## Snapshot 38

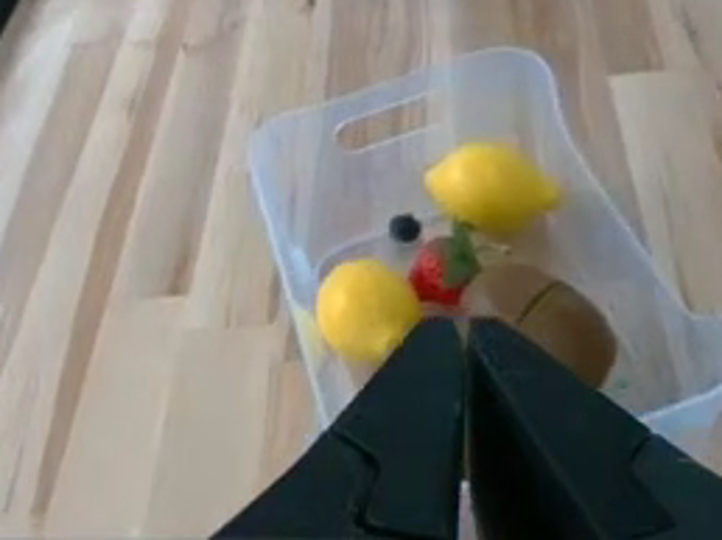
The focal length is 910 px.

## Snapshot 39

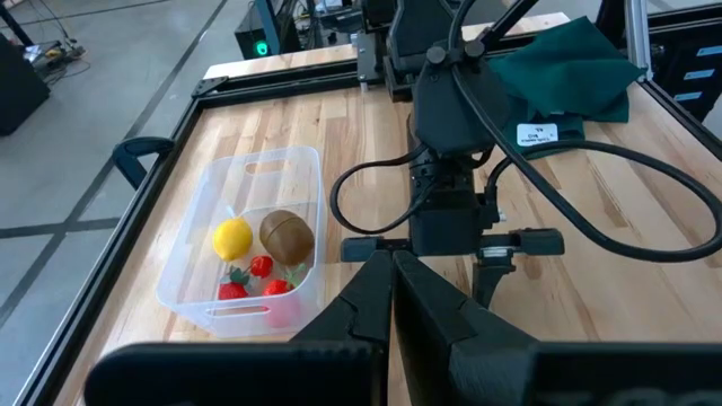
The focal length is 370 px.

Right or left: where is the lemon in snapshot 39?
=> left
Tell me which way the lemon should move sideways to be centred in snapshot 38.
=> left
